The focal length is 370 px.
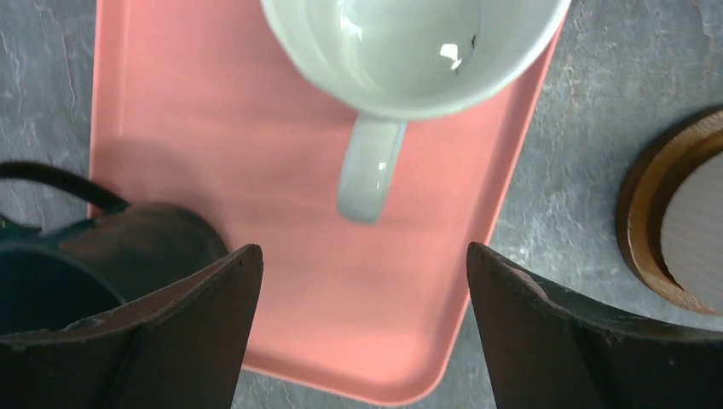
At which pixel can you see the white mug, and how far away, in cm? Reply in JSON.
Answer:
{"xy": [409, 51], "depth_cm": 18.4}

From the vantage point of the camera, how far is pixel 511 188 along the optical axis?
0.198m

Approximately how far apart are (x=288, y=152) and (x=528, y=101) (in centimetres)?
12.5

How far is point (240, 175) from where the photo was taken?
207 millimetres

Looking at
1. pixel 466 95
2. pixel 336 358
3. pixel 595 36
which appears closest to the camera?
pixel 466 95

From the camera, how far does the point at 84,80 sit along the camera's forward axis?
0.206 meters

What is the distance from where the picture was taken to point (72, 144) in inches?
8.47

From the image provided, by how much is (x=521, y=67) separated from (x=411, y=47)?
0.097 meters

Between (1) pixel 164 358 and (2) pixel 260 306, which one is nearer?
(1) pixel 164 358

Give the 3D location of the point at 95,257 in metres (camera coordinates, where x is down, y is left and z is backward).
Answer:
(0.020, 0.103, -0.138)

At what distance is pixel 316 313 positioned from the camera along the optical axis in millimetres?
223

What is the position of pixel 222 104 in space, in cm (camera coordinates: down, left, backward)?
(-5.5, 7.9, -19.9)

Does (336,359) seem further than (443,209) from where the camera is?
Yes

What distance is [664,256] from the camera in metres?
0.183

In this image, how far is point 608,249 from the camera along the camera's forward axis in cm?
20.1

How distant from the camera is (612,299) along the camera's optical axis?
0.207 m

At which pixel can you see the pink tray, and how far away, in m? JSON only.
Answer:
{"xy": [196, 128], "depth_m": 0.203}

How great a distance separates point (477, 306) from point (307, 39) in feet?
0.355
